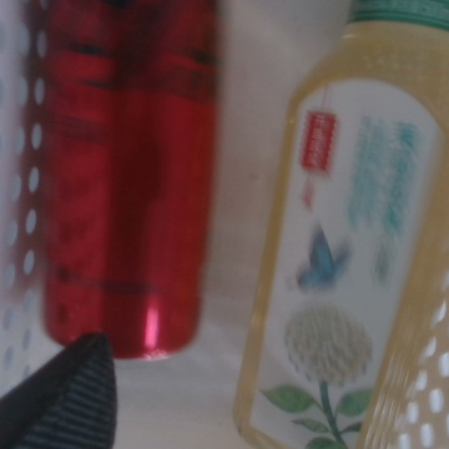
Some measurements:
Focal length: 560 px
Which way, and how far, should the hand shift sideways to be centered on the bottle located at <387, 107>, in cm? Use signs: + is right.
+3.1
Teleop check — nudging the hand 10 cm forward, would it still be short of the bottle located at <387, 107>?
nope
